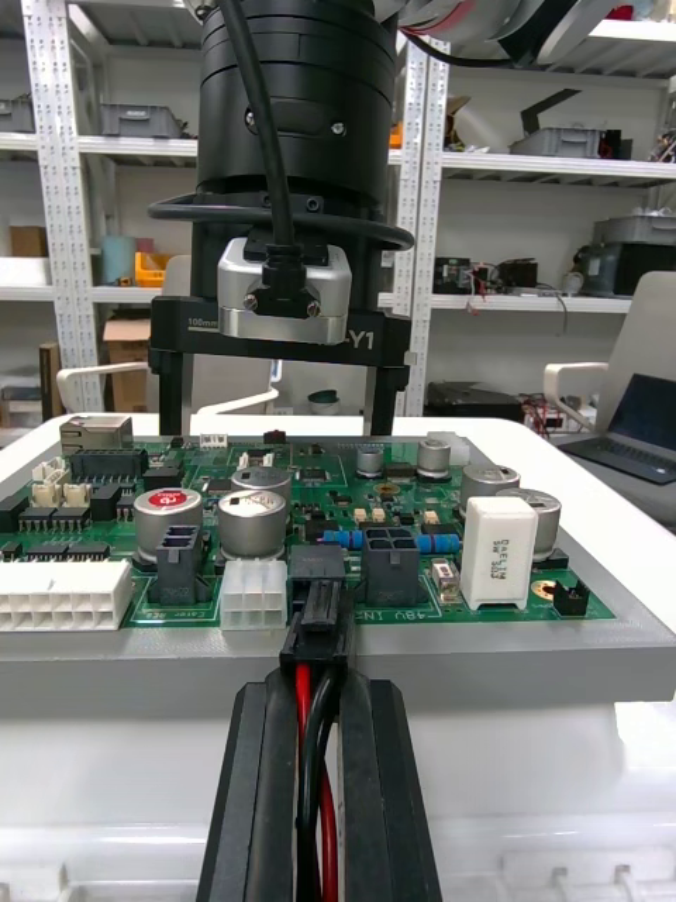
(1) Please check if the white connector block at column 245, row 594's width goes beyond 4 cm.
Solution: no
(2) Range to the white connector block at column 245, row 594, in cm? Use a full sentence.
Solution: The depth of the white connector block at column 245, row 594 is 12.2 cm.
